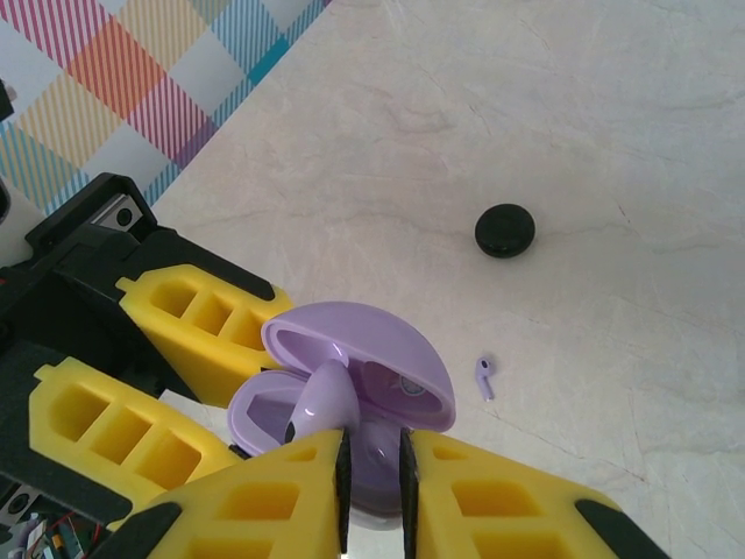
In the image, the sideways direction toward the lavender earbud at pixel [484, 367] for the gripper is right.
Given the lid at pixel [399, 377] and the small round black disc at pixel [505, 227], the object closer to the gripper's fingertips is the lid.
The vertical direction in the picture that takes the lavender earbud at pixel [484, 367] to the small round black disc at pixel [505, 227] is up.
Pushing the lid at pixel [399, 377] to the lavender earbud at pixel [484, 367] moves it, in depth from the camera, farther
